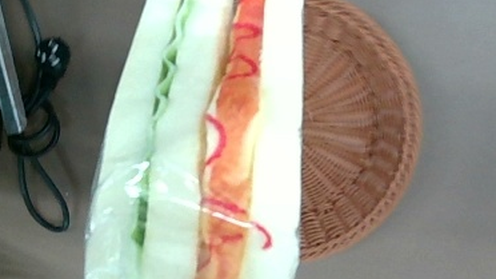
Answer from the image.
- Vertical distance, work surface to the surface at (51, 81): 0.6 inches
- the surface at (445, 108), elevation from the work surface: 0.0 inches
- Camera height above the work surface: 22.1 inches
